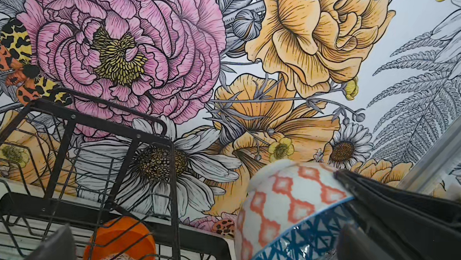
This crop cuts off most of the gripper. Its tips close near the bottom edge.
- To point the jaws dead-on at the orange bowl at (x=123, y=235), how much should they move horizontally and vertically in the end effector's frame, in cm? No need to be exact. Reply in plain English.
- Go 13 cm to the left and 29 cm down.
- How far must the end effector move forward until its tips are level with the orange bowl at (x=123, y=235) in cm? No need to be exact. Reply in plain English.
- Something like 22 cm.
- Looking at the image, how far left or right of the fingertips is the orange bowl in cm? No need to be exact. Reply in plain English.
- About 13 cm to the left.
